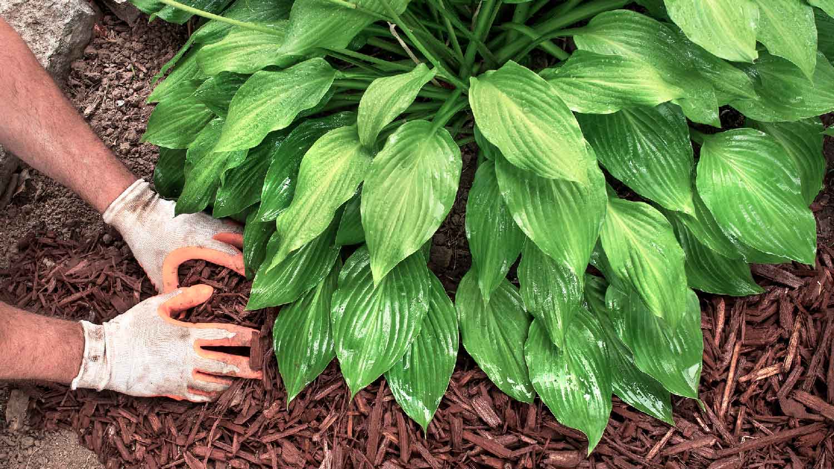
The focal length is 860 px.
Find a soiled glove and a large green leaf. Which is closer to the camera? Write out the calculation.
Soiled glove: pixel (163, 352), depth ~ 101.5 cm
Large green leaf: pixel (408, 191), depth ~ 84.1 cm
Comparison: 84.1 < 101.5
Answer: large green leaf
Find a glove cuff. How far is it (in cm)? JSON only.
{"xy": [93, 359], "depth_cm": 101.4}
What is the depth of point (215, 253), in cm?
107.1
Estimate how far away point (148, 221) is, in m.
1.095
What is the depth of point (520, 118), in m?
0.818
